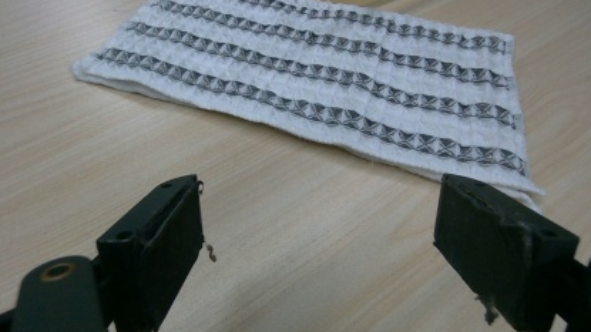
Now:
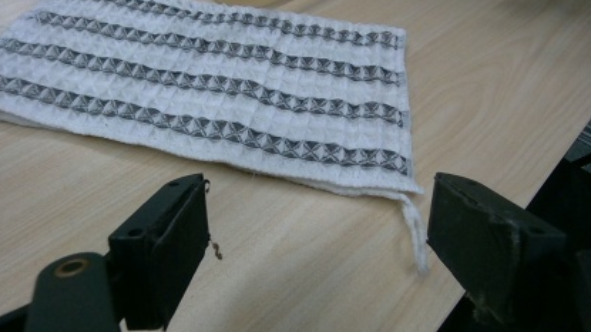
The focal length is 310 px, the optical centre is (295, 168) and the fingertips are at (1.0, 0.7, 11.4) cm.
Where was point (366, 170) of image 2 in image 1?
[484, 166]
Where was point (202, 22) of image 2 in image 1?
[309, 16]
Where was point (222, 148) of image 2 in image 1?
[341, 133]
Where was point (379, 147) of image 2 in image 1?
[496, 146]
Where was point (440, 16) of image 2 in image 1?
[544, 25]
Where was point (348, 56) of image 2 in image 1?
[455, 57]
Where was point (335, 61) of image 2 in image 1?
[442, 62]
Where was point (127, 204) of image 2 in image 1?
[250, 176]
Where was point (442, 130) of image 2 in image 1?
[556, 135]
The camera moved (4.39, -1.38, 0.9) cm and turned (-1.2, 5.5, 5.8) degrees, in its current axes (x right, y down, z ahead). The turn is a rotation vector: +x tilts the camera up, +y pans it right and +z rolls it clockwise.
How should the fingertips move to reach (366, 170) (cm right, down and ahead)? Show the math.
Match in image 1: (484, 166)
Lens distortion: small
Corrected for the turn = (484, 166) rotated by (1.2, -5.5, -5.8) degrees = (444, 143)
Parallax in x = 444 - 366 = 78 px
Pixels from centre = 444 - 295 = 149 px
Depth = (focal length · move right - pixels from centre · move ahead) / parallax = (310 · 4.39 - 149 · 0.9) / 78 = (1360.9 - 134.1) / 78 = 1226.8 / 78 = 15.7 cm
Right of the camera = (x - centre x) · depth / focal length = (366 - 295) · 15.7 / 310 = 3.6 cm
Down from the camera = (y - centre y) · depth / focal length = (170 - 168) · 15.7 / 310 = 0.1 cm
From the fingertips = (right, down, depth) - fingertips = (3.6, 0.1, 15.7) - (1.0, 0.7, 11.4) = (2.6, -0.6, 4.3) cm
Is that point where the fingertips would close? no
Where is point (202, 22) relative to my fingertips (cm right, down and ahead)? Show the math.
Match in image 1: (309, 16)
Lens distortion: small
Corrected for the turn = (309, 16) rotated by (1.2, -5.5, -5.8) degrees = (263, 8)
Parallax in x = 263 - 202 = 61 px
Pixels from centre = 263 - 295 = -32 px
Depth = (focal length · move right - pixels from centre · move ahead) / parallax = (310 · 4.39 - (-32) · 0.9) / 61 = (1360.9 - (-28.8)) / 61 = 1389.7 / 61 = 22.8 cm
Right of the camera = (x - centre x) · depth / focal length = (202 - 295) · 22.8 / 310 = -6.8 cm
Down from the camera = (y - centre y) · depth / focal length = (22 - 168) · 22.8 / 310 = -10.7 cm
From the fingertips = (right, down, depth) - fingertips = (-6.8, -10.7, 22.8) - (1.0, 0.7, 11.4) = (-7.8, -11.4, 11.4) cm
Is that point where the fingertips would close? no
